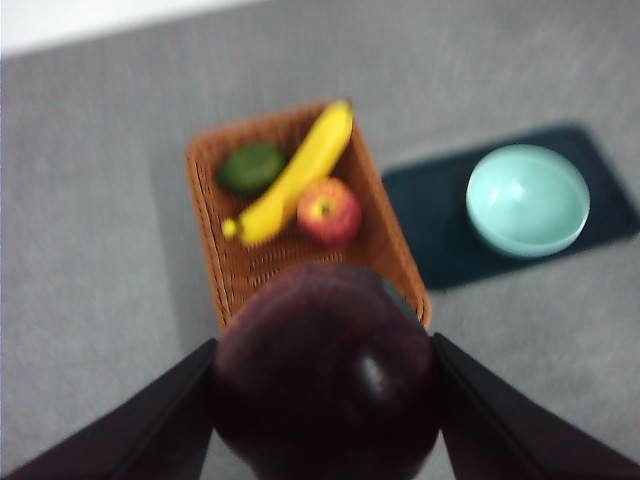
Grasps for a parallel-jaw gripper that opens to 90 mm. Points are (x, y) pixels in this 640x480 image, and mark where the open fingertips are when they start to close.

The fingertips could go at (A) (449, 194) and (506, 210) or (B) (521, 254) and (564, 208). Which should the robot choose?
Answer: A

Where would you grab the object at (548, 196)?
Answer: [[519, 209], [578, 246]]

